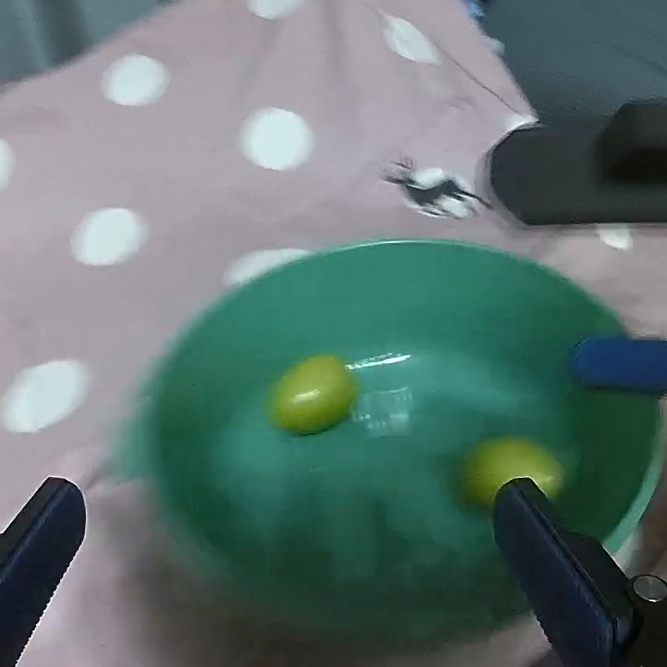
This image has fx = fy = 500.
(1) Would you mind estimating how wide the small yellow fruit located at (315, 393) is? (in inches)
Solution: 1.9
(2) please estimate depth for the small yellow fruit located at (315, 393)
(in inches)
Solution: 10.1
